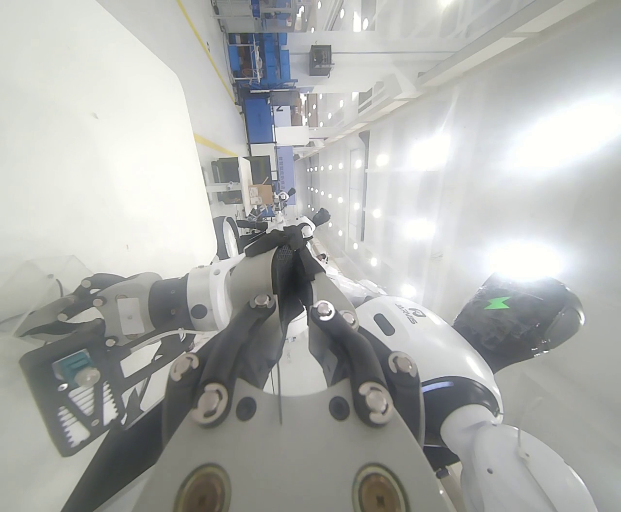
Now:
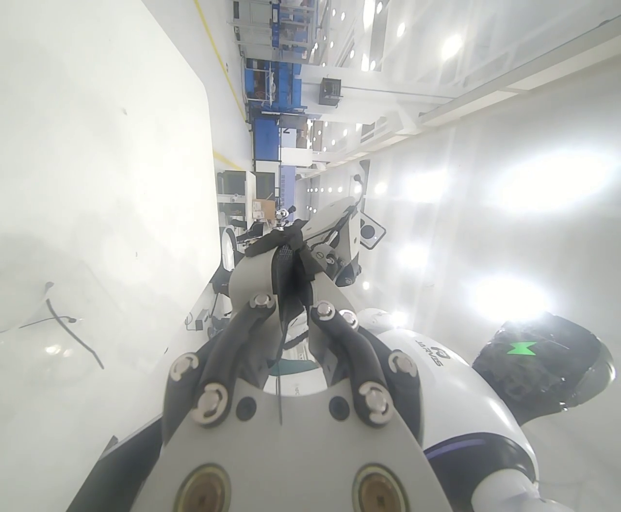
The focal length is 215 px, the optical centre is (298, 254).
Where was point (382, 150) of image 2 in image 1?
[381, 118]
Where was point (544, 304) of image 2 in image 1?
[557, 264]
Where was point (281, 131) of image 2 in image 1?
[274, 109]
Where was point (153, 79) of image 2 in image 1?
[119, 79]
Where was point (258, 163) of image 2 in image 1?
[252, 146]
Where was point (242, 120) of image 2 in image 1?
[231, 102]
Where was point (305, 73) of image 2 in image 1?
[292, 42]
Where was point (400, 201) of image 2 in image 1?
[403, 172]
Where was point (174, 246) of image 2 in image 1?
[165, 236]
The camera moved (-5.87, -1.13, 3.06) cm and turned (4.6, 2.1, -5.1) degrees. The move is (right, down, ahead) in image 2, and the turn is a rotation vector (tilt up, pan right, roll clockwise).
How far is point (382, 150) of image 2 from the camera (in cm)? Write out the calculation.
In image 1: (381, 118)
Lens distortion: small
Without the rotation = (381, 118) rotated by (-4.6, -2.1, 5.1) degrees = (379, 150)
Shift in x = 379 − 382 = -3 px, too small to triangulate
Depth by eye ≈ 584.2 cm
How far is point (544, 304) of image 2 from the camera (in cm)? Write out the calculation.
In image 1: (557, 264)
Lens distortion: small
Without the rotation = (557, 264) rotated by (-4.6, -2.1, 5.1) degrees = (539, 303)
Shift in x = 539 − 544 = -5 px, too small to triangulate
Depth by eye ≈ 293.5 cm
